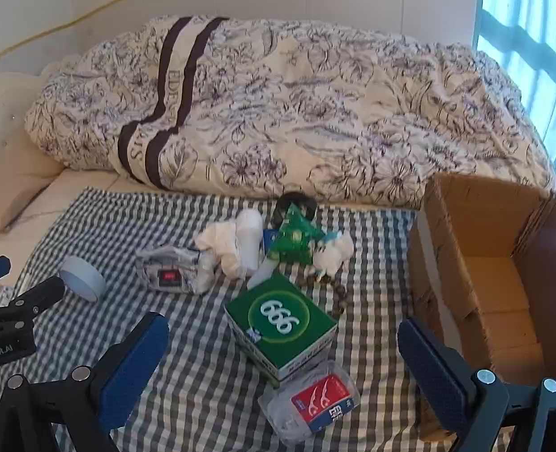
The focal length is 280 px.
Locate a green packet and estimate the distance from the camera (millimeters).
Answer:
(294, 236), 379 millimeters

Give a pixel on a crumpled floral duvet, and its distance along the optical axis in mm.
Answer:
[285,114], 572 mm

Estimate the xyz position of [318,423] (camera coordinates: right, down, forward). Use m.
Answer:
(0.036, 0.181, 0.206)

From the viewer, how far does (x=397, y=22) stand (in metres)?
0.829

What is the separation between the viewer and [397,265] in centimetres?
38.7

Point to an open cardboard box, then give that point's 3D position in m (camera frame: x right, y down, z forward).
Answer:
(508, 276), at (0.373, 0.077, 0.326)

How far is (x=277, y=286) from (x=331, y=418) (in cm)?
14.9

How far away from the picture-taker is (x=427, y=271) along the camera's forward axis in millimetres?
271

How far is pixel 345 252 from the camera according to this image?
14.81 inches

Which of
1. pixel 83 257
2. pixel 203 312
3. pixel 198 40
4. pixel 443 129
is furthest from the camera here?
pixel 198 40

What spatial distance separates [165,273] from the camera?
374 mm

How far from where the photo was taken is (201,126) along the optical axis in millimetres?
593

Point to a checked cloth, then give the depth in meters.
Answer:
(204,405), 0.256 meters

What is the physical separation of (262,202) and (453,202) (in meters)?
0.322

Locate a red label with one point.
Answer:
(312, 401)

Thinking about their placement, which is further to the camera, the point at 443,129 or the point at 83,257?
the point at 443,129

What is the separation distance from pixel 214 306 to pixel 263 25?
0.772 meters

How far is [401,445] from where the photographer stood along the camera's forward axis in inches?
7.94

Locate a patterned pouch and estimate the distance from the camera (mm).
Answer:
(173, 274), 371 mm

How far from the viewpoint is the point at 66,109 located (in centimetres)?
58.4

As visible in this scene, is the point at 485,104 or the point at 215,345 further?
the point at 485,104

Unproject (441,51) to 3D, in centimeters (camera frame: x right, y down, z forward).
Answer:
(44.1, -48.3, 54.7)

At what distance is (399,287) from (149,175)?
51.5cm
